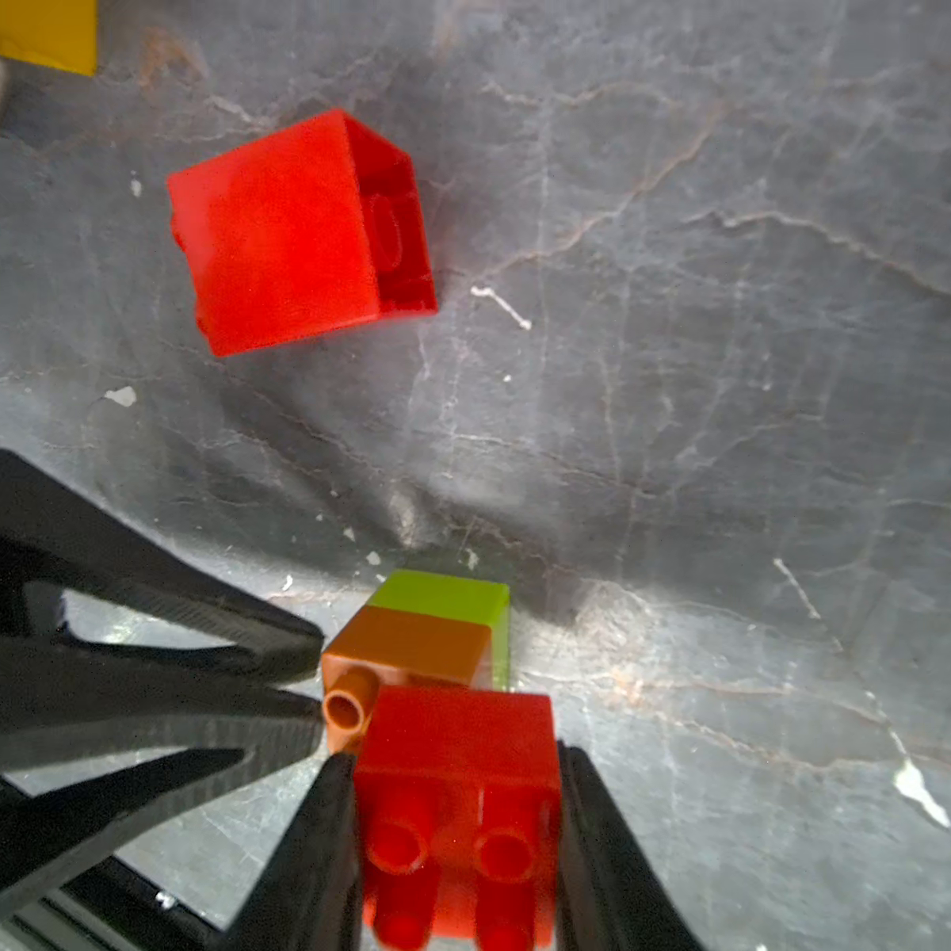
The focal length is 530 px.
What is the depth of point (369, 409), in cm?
13.4
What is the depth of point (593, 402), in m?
0.117
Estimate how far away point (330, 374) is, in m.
0.135
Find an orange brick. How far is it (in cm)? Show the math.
Pixel: (402, 648)
Opposite edges: (326, 692), (479, 623)
Span in pixels = √((479 − 326)² + (692 − 623)²) = 168 px
Real span ≈ 3.4 cm
Depth = focal length × real span / span in pixels = 530 × 3.4 / 168 = 10.7 cm
